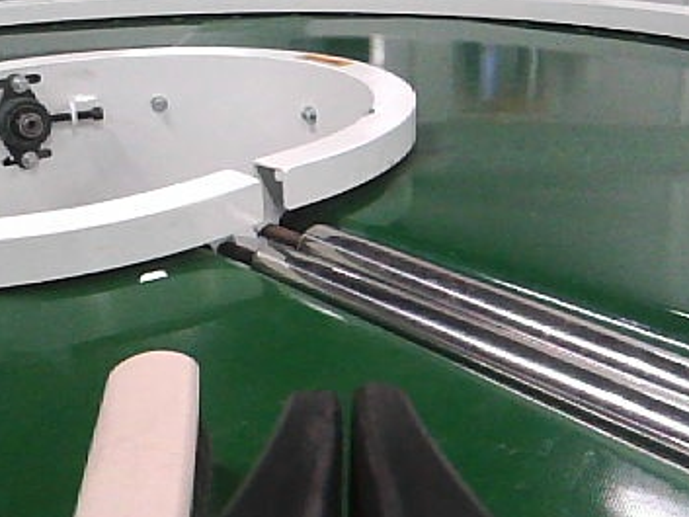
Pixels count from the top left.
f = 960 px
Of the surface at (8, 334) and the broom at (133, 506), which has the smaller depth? broom at (133, 506)
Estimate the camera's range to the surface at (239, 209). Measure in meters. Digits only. 0.657
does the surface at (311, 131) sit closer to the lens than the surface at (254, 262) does no
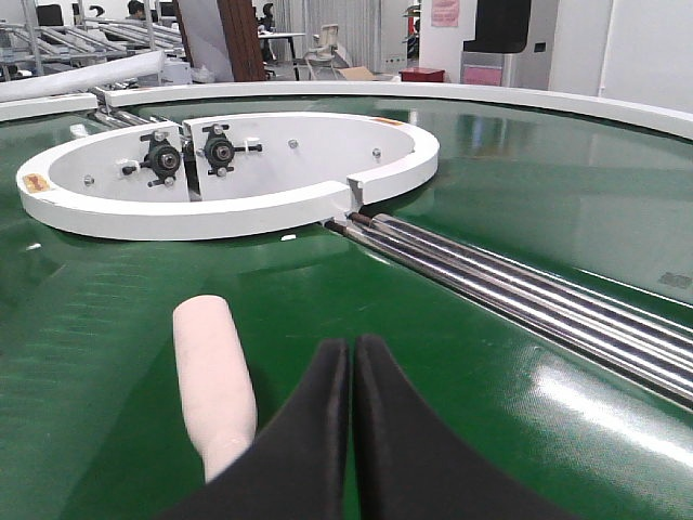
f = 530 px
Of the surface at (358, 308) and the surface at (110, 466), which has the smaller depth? surface at (110, 466)
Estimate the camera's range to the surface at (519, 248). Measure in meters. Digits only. 0.593
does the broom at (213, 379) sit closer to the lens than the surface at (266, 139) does yes
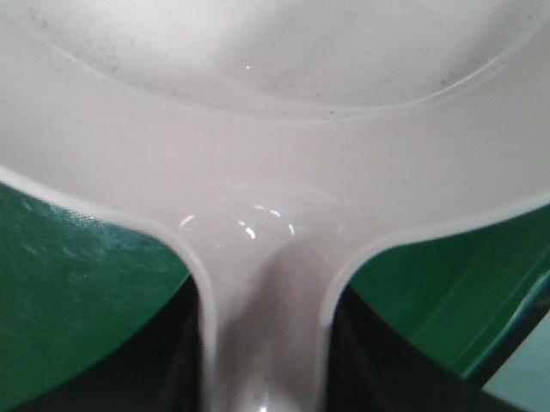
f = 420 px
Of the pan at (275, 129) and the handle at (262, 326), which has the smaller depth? handle
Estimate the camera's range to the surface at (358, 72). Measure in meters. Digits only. 0.146
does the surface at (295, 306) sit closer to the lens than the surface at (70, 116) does yes
